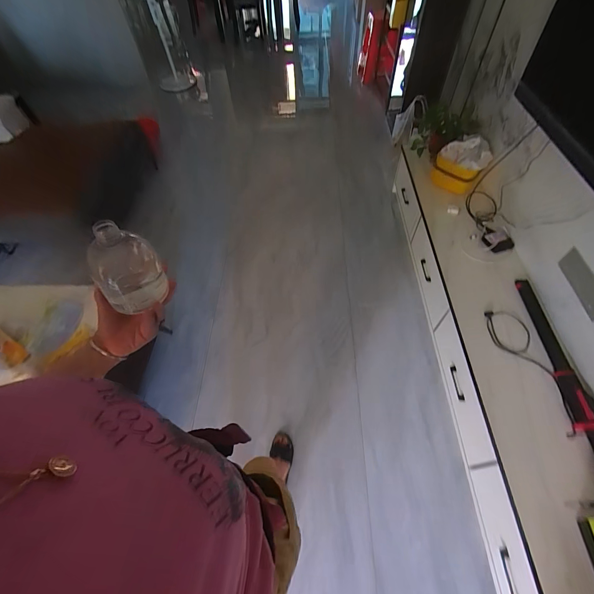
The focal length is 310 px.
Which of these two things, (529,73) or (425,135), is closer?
(529,73)

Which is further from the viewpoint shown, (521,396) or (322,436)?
(322,436)

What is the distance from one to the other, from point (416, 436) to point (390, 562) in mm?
464

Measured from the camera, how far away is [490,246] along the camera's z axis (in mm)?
1357

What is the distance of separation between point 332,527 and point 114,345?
44.25 inches

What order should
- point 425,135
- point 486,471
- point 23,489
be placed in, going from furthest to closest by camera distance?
1. point 425,135
2. point 486,471
3. point 23,489

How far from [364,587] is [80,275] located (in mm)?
2163

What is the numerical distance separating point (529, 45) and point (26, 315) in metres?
2.36

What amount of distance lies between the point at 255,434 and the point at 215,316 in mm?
654

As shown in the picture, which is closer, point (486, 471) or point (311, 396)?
point (486, 471)

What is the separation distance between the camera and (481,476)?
1.02 m

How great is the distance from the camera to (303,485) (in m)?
1.22

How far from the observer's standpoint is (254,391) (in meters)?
1.42

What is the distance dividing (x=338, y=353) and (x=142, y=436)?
127.2cm

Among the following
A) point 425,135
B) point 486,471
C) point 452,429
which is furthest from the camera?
point 425,135

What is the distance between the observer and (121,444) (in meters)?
0.23

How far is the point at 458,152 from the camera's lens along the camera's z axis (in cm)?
149.5

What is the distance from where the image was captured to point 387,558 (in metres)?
1.15

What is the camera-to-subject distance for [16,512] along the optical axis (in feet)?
0.49

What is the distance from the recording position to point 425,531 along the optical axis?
1153mm

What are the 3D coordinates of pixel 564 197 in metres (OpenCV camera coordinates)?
(0.971, -0.360, 1.109)

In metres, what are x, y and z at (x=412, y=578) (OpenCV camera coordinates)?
(0.416, 1.012, 1.097)

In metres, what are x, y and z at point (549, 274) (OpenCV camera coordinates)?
(0.966, -0.085, 1.166)
